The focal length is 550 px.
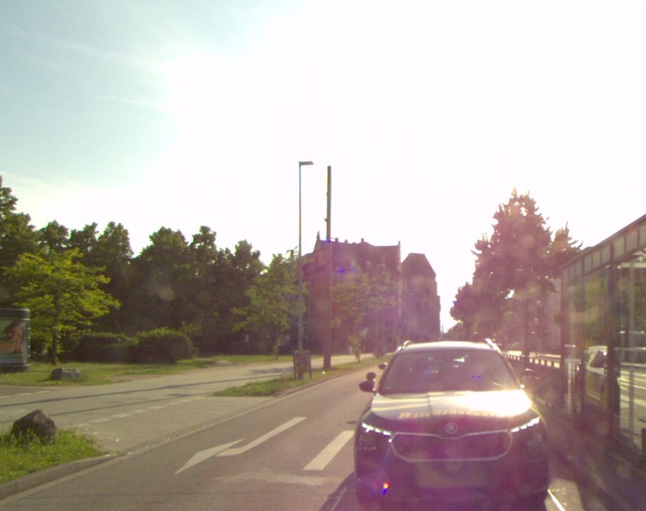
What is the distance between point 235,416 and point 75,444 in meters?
4.26

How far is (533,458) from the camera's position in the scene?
13.9 ft

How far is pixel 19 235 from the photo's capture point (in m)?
47.3

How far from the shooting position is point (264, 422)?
1179 cm

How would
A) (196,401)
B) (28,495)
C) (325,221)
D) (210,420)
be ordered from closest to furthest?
(28,495) < (210,420) < (196,401) < (325,221)

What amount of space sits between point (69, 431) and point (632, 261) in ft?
32.4

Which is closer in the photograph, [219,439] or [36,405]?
[219,439]

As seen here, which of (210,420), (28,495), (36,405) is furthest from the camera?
(36,405)

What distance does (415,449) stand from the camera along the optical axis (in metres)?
4.23

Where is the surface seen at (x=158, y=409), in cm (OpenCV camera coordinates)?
(-372, 370, 1376)

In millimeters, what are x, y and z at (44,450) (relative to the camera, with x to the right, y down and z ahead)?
(-3775, 2780, 8374)

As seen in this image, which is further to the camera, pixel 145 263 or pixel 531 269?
pixel 145 263

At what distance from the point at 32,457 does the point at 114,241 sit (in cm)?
4826

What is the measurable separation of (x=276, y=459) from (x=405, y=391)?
2250 millimetres

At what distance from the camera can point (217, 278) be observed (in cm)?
6147

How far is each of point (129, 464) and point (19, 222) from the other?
1653 inches

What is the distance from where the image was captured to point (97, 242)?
2263 inches

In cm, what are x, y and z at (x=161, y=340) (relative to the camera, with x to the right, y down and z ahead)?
(-948, 554, 3667)

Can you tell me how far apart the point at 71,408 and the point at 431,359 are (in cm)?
1073

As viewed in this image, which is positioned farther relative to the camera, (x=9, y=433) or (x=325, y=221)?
(x=325, y=221)

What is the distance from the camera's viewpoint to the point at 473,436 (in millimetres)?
4190

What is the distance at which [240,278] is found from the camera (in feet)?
203

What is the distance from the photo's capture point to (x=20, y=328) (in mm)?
24621
